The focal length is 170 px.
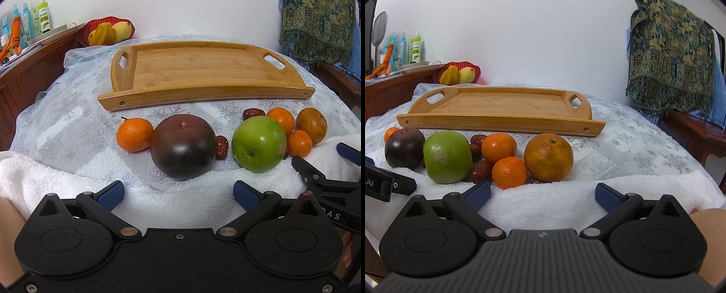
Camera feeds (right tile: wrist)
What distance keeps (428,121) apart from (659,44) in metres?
0.86

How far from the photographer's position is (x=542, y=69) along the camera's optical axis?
0.73 metres

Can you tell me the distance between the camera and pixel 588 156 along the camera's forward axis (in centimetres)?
21.7

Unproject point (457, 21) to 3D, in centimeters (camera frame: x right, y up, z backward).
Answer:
(-45.2, 63.8, -60.7)

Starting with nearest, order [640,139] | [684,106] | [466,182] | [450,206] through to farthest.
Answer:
[450,206], [466,182], [640,139], [684,106]

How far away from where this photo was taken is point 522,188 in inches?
5.83

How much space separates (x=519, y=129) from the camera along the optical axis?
252mm

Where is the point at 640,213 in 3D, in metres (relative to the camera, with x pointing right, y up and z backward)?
(0.054, -0.039, -0.077)

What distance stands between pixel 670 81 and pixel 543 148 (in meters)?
0.78

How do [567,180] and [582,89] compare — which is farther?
[582,89]

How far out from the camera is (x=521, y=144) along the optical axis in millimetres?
231

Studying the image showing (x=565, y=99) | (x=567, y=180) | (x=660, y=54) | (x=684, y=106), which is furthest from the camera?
(x=684, y=106)

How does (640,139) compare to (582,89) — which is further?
(582,89)

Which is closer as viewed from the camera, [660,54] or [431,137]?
[431,137]

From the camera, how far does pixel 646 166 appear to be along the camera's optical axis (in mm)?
208

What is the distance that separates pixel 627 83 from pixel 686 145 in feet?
1.28

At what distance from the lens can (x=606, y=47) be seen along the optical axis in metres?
0.66

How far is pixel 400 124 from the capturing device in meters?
0.23

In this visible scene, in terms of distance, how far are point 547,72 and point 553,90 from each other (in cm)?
33.0

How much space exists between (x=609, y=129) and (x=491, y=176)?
23.0cm

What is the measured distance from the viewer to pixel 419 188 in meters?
0.13

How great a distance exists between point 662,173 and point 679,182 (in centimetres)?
7.0

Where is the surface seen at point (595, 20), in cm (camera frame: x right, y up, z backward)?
(23.9, 57.7, -60.1)
